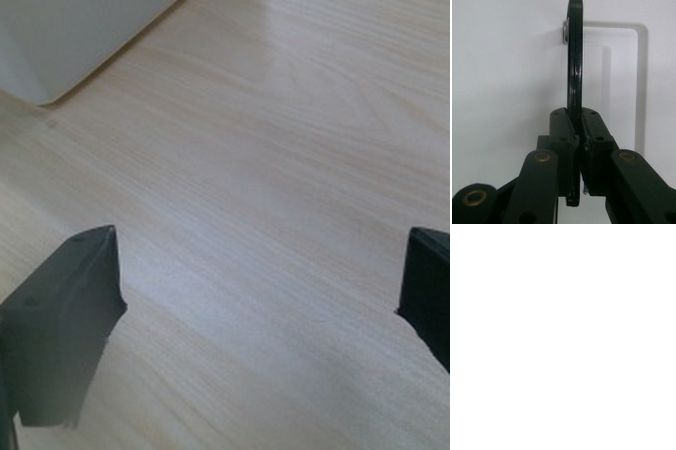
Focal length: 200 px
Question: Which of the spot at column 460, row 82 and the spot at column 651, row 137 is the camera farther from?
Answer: spot at column 651, row 137

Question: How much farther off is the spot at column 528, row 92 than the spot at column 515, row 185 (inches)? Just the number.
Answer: 5.0

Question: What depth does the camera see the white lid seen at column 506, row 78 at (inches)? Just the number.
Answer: 7.1

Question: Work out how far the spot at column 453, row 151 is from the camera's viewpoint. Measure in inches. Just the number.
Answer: 7.2

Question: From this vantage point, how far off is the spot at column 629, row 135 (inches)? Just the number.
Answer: 8.0

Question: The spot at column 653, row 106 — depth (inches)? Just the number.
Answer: 7.9

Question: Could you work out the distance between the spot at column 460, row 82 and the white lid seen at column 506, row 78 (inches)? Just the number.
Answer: 1.6

